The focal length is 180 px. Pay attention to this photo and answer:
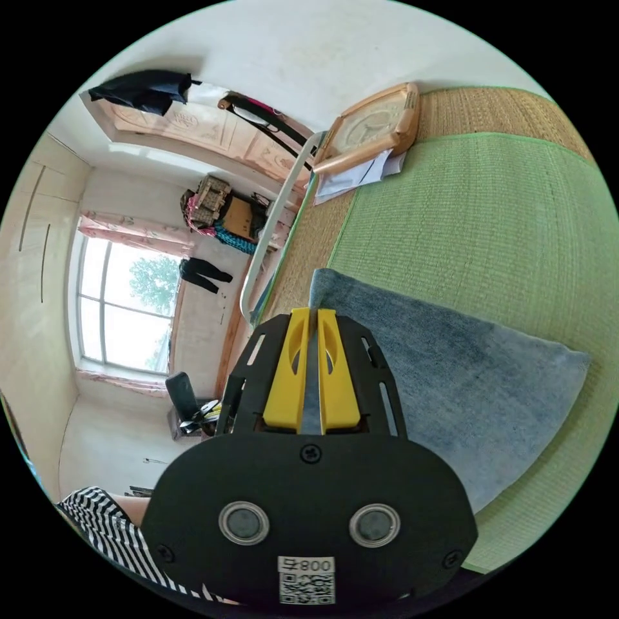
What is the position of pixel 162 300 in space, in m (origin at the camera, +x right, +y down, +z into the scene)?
(-2.659, -0.235, 2.546)

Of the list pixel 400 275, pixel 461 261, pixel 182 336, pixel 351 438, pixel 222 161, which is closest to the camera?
pixel 351 438

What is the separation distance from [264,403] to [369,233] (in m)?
0.453

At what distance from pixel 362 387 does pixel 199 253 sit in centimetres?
316.7

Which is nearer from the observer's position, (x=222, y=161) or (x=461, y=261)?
(x=461, y=261)

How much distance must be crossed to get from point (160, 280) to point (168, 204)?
126.1 centimetres

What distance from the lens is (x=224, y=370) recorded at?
11.201ft

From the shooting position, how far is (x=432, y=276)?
284mm

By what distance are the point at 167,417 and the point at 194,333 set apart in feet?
7.102

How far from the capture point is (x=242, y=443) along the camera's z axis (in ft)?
0.150

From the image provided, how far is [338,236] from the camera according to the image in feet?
1.639

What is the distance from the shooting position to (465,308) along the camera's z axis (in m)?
0.230

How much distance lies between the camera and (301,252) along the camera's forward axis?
25.14 inches

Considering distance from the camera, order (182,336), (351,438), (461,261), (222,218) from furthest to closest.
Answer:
(182,336) > (222,218) > (461,261) > (351,438)

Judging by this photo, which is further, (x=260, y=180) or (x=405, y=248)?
(x=260, y=180)

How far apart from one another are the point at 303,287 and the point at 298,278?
0.051 meters

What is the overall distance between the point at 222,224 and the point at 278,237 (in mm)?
753

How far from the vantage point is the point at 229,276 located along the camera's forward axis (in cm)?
282.1

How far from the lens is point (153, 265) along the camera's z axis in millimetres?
2244

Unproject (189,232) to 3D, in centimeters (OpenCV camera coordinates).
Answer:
(-189.4, -124.5, 223.4)

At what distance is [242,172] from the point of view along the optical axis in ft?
4.849

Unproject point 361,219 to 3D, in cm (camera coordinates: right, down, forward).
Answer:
(12.9, -25.7, 44.7)
